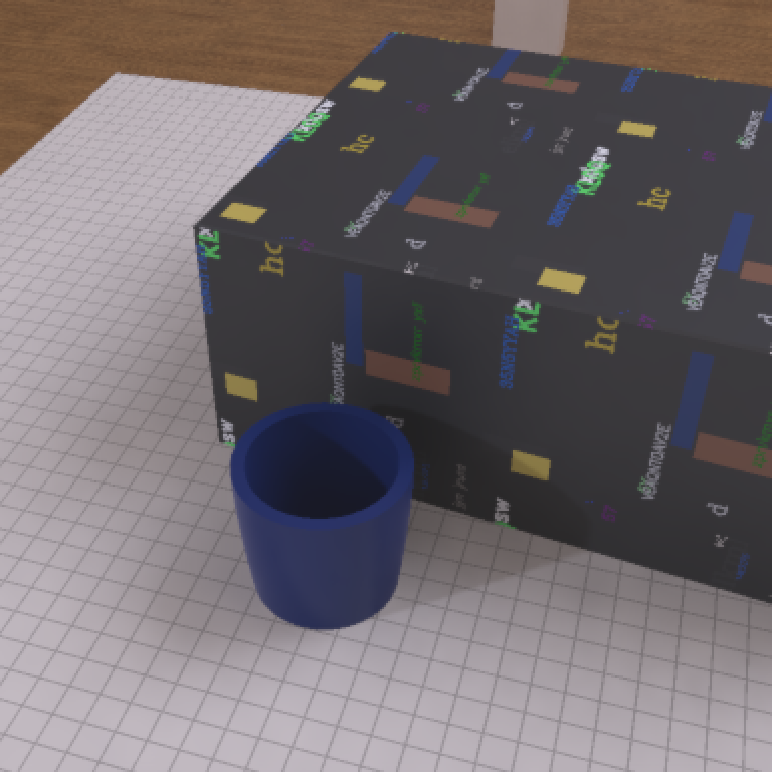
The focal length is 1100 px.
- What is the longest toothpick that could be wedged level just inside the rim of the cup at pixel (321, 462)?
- about 1.7 in
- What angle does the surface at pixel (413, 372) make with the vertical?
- about 0 degrees
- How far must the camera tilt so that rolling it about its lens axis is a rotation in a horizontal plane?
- about 51 degrees
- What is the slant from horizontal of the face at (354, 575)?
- about 86 degrees
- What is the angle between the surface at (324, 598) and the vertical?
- about 5 degrees
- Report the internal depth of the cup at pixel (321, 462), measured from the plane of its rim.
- about 1.7 in
